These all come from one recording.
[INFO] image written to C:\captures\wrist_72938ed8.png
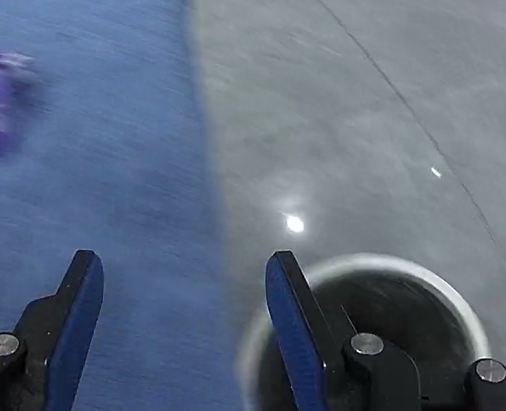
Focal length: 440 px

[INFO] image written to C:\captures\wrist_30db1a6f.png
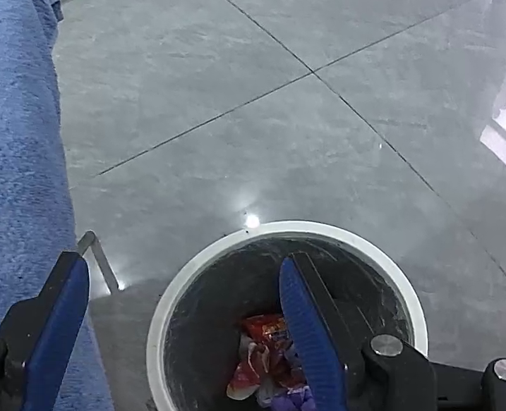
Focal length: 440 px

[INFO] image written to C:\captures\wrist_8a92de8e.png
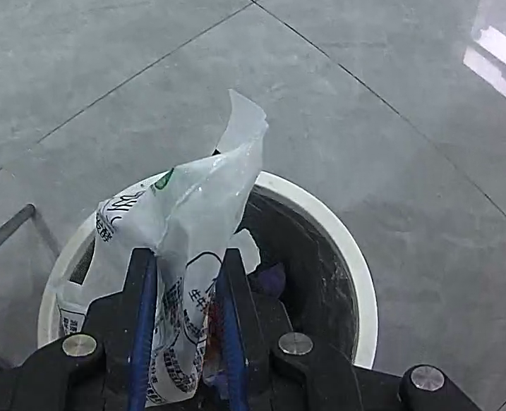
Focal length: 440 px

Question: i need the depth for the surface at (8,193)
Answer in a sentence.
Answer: The surface at (8,193) has a depth from the camera of 69.1 cm.

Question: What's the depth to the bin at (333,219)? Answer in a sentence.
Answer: The bin at (333,219) appears at a camera distance of 31.5 cm.

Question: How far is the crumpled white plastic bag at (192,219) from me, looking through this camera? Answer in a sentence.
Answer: In camera coordinates, the crumpled white plastic bag at (192,219) has a depth of 10.0 cm.

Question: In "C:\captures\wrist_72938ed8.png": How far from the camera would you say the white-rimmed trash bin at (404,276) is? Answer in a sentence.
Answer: In camera coordinates, the white-rimmed trash bin at (404,276) has a depth of 43.5 cm.

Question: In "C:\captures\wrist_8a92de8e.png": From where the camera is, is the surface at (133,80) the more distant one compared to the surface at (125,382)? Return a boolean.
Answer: True

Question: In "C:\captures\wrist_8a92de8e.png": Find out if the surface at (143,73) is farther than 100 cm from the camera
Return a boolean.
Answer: False

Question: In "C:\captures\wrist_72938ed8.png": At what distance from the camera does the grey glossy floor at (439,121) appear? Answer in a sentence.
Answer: From where the picture was taken, the grey glossy floor at (439,121) is about 89.2 cm away.

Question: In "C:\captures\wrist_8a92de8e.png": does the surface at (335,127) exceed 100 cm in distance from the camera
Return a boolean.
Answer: False

